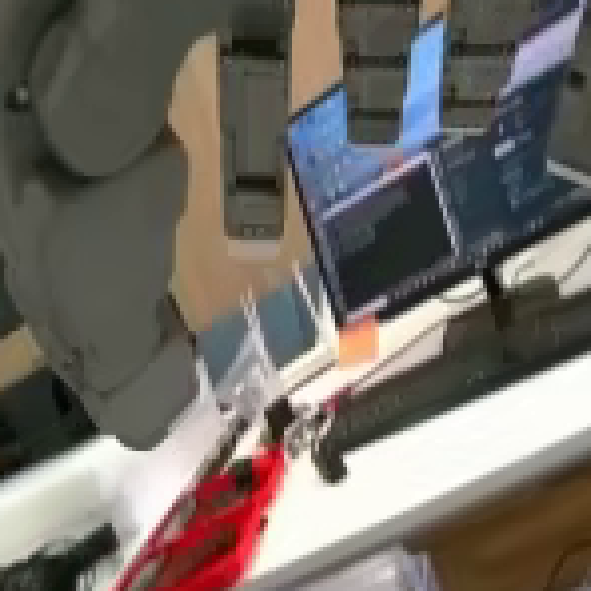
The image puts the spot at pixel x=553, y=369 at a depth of 66.5 centimeters.
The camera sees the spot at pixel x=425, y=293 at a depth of 92.3 centimeters.
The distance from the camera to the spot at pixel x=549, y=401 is 60.9 centimeters.
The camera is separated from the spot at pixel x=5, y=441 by 118.7 centimeters.
